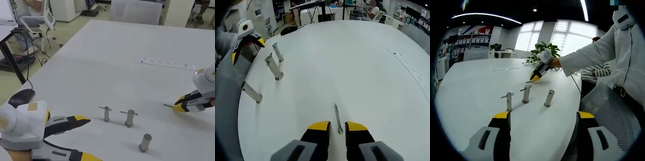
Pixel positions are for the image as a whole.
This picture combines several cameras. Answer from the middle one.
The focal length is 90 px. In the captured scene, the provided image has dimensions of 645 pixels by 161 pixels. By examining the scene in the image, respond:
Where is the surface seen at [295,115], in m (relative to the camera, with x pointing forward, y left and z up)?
(0.142, 0.052, -0.063)

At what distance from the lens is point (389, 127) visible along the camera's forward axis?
10.0 cm

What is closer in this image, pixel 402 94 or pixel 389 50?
pixel 402 94

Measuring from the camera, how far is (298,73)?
0.676 feet

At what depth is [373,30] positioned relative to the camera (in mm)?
385

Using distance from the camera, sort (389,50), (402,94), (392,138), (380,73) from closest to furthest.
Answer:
(392,138), (402,94), (380,73), (389,50)

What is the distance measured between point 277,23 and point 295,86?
225.76 inches

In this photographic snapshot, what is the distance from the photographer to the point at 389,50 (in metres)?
0.239

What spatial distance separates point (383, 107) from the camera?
126 mm

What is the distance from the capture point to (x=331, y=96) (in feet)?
0.518

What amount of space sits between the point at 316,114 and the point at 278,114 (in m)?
0.080

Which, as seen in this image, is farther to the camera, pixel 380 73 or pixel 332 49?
pixel 332 49

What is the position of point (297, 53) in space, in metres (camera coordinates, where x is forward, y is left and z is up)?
(0.265, 0.085, 0.088)

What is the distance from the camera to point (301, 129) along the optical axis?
0.125m

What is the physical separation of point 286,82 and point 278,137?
124mm

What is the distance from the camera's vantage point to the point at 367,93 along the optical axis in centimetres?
15.0

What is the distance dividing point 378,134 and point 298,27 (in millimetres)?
644
